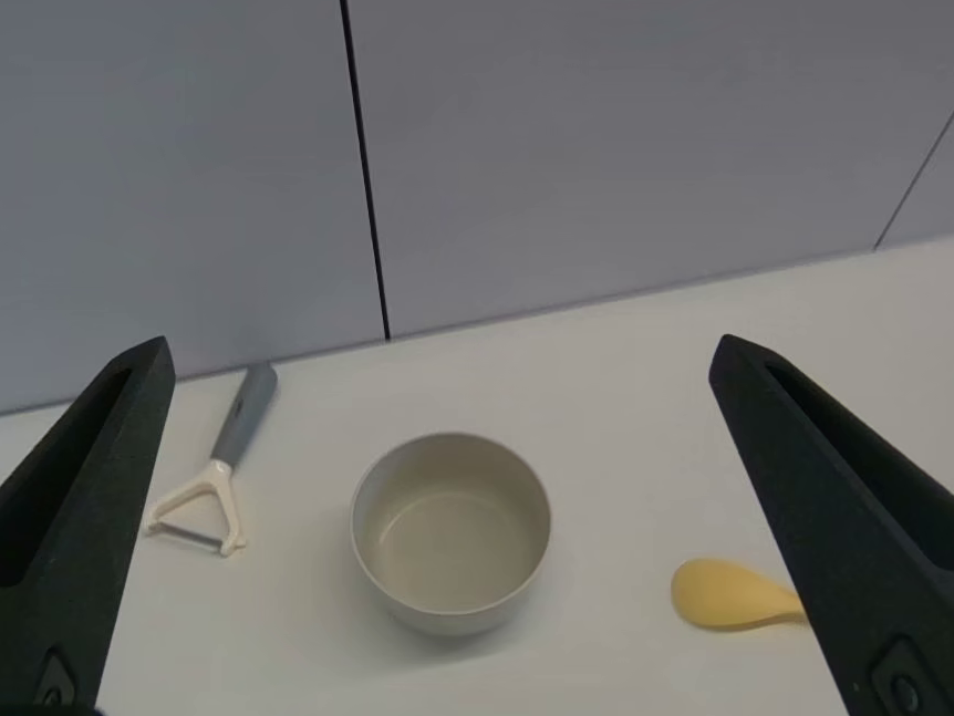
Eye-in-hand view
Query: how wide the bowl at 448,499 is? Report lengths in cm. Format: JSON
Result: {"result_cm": 11.5}
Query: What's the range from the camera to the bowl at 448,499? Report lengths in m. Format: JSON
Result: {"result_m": 0.452}
